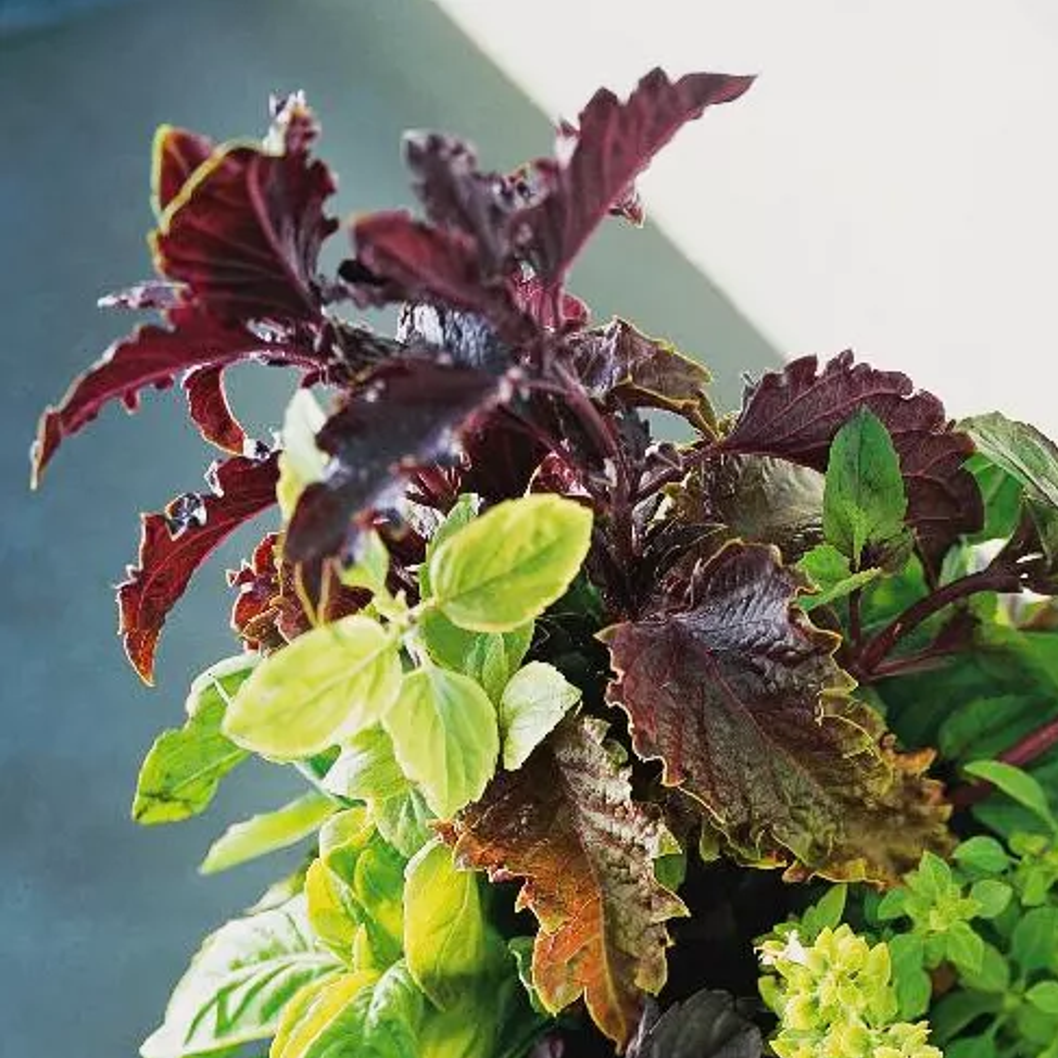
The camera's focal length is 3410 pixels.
**I'm wondering how far the bronze-tinged leaf located at <770, 726> is from the dark purple basil leaf located at <611, 159>. Measure in meters. Roughly is fine.**
0.09

**I'm wondering how far the surface at <146, 898> is from the surface at <361, 1011>. Measure in meters. Roughly is fine.**
0.36

**I'm wondering how far the surface at <53, 844> is from the surface at <909, 331>. Measure in meters. Roughly is fine.**
0.29

**Is the bronze-tinged leaf located at <770, 726> nearer to the point the photo was taken from than the surface at <146, 898>?**
Yes.

**Distance from camera to the surface at <909, 331> minus distance to the dark purple basil leaf located at <611, 159>: what is it in meters? Roughly is fine.**
0.50

